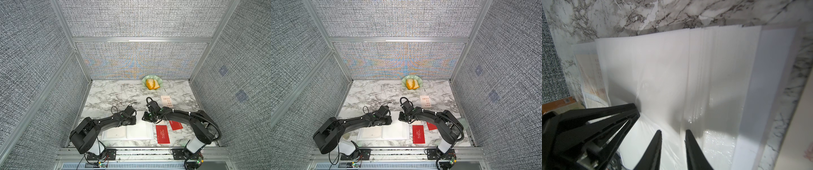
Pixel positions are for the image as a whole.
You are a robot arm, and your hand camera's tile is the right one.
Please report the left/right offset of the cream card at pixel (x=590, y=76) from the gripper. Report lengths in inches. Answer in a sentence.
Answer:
The side-to-side move that centers the gripper on the cream card at pixel (x=590, y=76) is 8.3 in left.
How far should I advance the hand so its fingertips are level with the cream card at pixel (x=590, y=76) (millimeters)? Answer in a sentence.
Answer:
The approach-axis offset between the TCP and the cream card at pixel (x=590, y=76) is 154 mm.
